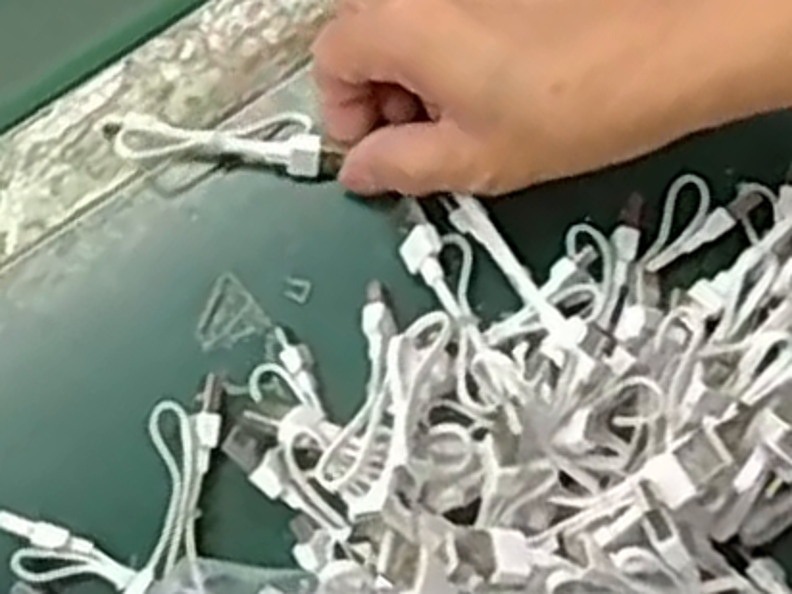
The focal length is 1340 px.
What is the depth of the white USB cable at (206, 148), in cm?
43.1
